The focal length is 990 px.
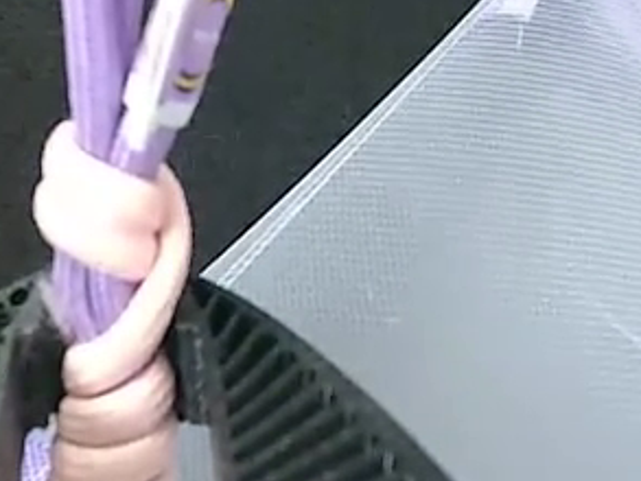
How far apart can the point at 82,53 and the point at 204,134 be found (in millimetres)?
154

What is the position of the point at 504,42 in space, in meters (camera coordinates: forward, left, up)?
(0.285, -0.051, 0.056)

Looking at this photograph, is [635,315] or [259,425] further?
[635,315]

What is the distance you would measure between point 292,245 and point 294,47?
5.6cm

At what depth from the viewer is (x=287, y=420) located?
0.11 m

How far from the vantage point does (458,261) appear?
265 mm

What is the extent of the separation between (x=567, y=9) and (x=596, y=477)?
0.422 feet

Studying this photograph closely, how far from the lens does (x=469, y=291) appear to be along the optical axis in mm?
264

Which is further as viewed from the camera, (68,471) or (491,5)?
(491,5)

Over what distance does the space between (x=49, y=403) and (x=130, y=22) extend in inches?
1.83

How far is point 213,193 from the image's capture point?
25.5 centimetres

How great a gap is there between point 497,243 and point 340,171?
0.148 feet

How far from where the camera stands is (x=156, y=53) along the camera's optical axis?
0.10 metres

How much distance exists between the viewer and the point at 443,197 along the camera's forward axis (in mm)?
269

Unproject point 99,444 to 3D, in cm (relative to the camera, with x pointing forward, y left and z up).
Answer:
(12.0, 2.7, -2.5)

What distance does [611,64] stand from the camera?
0.955 feet

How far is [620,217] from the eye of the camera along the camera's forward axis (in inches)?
10.96

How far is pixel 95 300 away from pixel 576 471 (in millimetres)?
172

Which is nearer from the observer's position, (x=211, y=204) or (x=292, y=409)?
(x=292, y=409)

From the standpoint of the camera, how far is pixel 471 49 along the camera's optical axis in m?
0.28

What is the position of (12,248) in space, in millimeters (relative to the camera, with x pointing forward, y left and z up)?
(239, 76, -2)
